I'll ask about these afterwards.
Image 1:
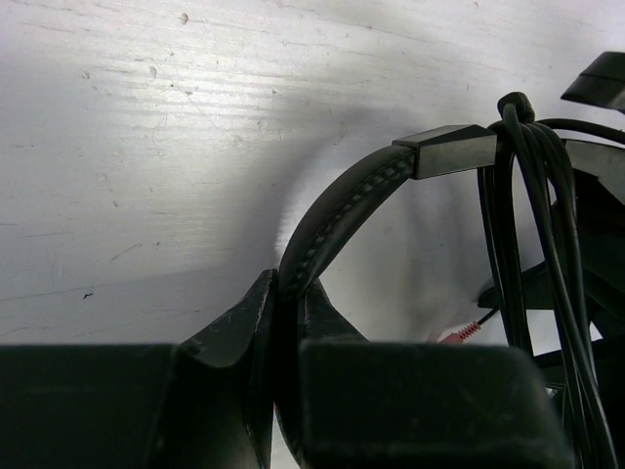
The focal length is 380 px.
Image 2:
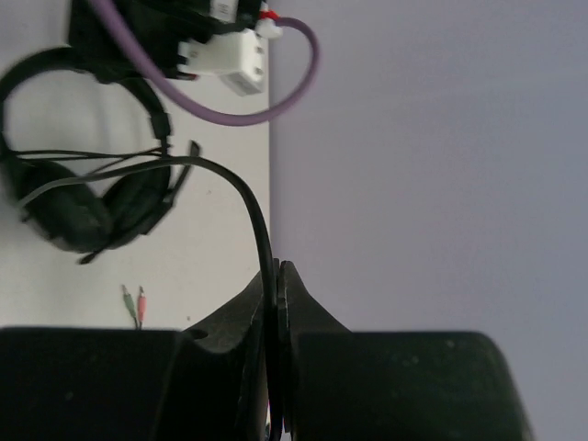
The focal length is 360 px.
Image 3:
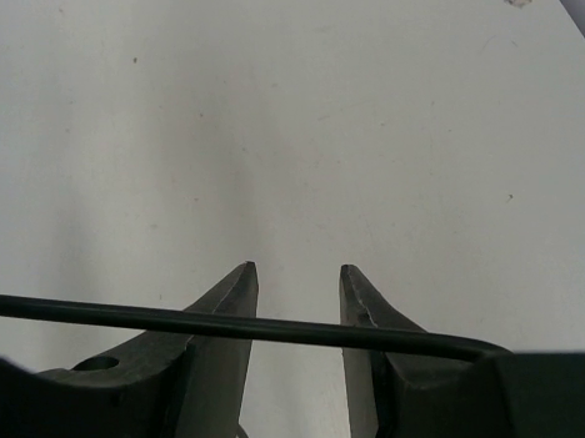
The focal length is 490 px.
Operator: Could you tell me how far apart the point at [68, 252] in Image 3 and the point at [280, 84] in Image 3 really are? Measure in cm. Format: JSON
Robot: {"value_cm": 26.2}
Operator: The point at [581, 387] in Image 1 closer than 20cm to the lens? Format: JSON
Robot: {"value": true}
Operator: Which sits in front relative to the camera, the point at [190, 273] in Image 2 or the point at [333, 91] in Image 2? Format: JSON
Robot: {"value": "point at [190, 273] in Image 2"}
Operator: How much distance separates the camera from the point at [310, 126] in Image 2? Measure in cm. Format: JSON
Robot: {"value_cm": 70.4}
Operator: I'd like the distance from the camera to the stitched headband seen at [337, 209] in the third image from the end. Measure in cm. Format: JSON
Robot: {"value_cm": 10.8}
